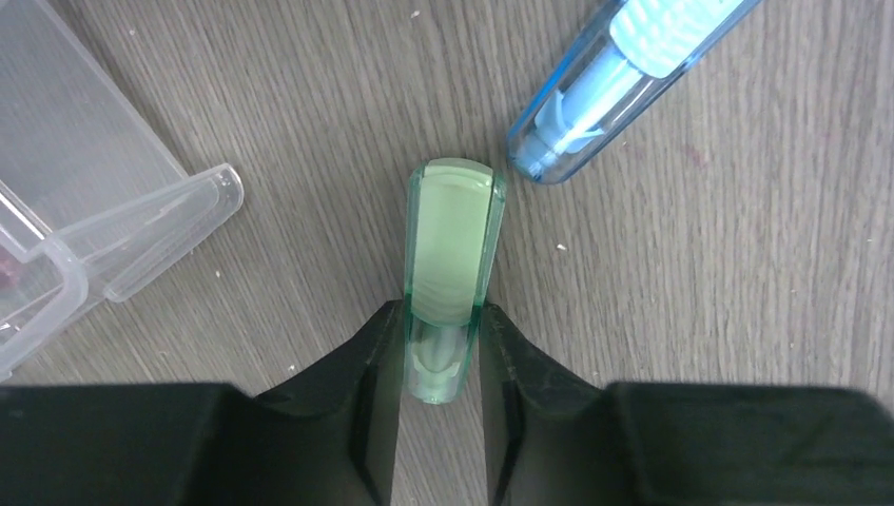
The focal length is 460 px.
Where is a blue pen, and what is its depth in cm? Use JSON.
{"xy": [646, 37], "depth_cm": 10.0}
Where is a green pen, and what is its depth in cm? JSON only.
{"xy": [458, 192], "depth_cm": 12.0}
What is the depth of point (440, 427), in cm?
17.7
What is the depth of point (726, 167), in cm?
12.1
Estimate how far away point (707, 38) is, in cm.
9.8
